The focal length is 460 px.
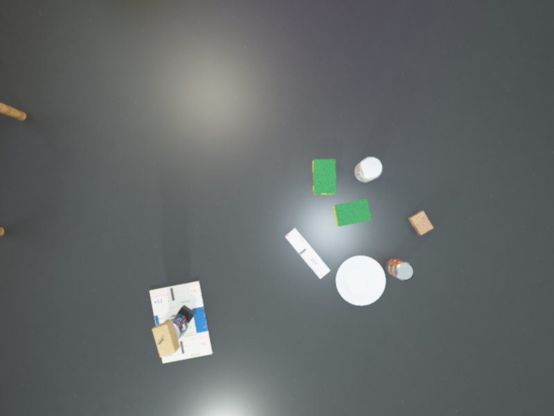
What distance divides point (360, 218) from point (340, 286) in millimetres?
223

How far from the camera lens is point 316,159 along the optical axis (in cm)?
142.6

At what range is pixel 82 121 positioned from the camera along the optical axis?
4.843ft

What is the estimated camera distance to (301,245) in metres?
1.364

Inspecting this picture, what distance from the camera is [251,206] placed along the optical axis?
1.459 metres

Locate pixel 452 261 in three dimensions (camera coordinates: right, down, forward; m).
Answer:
(0.556, 0.168, 1.443)

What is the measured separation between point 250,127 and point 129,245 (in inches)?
21.42

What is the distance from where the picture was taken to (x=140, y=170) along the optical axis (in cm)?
146.9

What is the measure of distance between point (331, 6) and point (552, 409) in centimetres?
145.2

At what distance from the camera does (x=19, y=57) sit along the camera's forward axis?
58.49 inches

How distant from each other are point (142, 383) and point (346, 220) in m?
0.827

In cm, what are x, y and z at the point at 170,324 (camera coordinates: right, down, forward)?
(-29.3, 31.8, 125.0)

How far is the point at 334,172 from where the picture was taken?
1424 mm

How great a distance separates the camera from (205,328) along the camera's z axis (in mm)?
1440

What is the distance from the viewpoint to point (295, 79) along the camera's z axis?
1468mm

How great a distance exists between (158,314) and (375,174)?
0.802 m

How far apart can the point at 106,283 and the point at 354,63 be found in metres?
1.063

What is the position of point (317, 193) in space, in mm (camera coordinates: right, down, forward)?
(127, -47, 1423)
